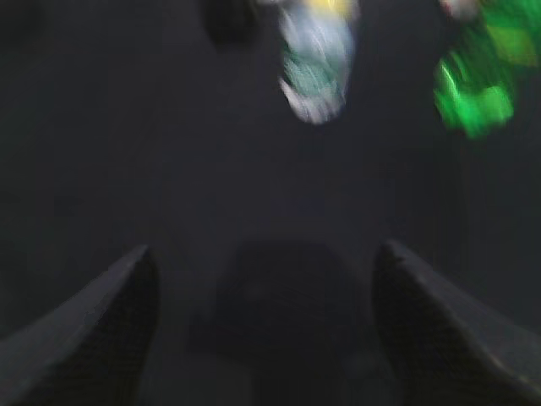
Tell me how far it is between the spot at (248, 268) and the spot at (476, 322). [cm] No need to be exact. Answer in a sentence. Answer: They're about 26 cm apart.
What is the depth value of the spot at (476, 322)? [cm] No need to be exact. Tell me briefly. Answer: Estimated at 8 cm.
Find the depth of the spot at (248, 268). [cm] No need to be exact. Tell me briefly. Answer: 33 cm.
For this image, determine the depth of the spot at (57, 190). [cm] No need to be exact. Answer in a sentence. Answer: I'd estimate 37 cm.
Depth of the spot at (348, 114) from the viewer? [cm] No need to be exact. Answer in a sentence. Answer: It's 40 cm away.
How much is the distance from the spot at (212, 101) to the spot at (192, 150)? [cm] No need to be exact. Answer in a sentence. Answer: I'd say 6 cm.
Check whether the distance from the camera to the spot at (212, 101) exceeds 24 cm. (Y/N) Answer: Y
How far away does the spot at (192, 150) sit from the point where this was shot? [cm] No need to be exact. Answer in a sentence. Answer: The depth is 38 cm.
